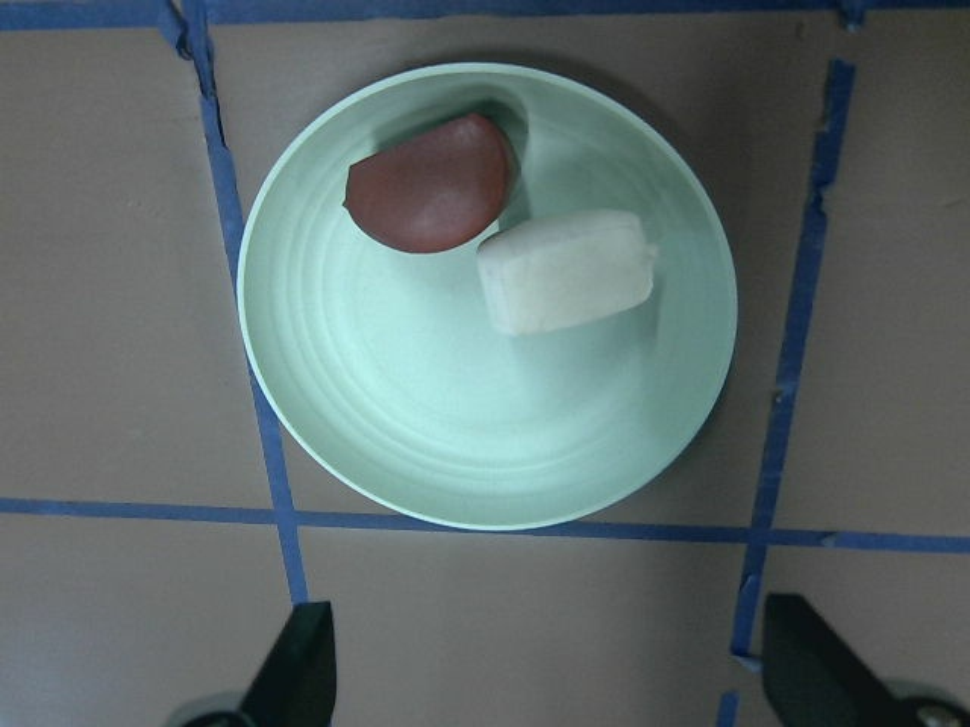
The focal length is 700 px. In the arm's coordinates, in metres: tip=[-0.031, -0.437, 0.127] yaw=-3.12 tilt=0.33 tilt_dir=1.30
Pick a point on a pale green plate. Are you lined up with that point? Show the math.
Pale green plate: at (463, 424)
Going straight down, the gripper lands at: (553, 346)
Offset right in the image ≈ -0.042 m
Offset up in the image ≈ -0.040 m
Image right, in the arm's axes = (cos(yaw), sin(yaw)) = (cos(-3.12), sin(-3.12)) = (-1.000, -0.022)
Image up, in the arm's axes = (-sin(yaw), cos(yaw)) = (0.022, -1.000)
Move = offset right × image right + offset up × image up = -0.042 × (-1.000, -0.022) + (-0.040) × (0.022, -1.000) = (0.041, 0.041) m
New position = tip + move = (-0.031, -0.437) + (0.041, 0.041) = (0.010, -0.396) m
Length of the move = √(0.041² + 0.041²) = 0.058 m
Lined up (within 0.02 m)? 0.058 ≥ 0.02, so no
